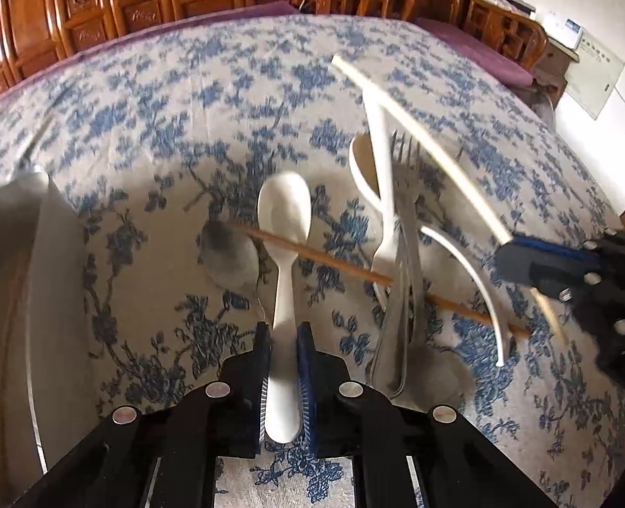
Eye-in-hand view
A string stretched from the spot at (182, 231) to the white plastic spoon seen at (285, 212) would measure 6.7 centimeters.
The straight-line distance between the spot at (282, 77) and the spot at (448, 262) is 25.8 centimeters.
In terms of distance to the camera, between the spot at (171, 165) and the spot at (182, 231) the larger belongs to the spot at (171, 165).
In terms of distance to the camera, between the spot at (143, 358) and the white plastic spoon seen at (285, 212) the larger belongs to the white plastic spoon seen at (285, 212).
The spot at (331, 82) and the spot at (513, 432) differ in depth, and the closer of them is the spot at (513, 432).
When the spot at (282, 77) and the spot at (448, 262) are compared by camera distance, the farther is the spot at (282, 77).
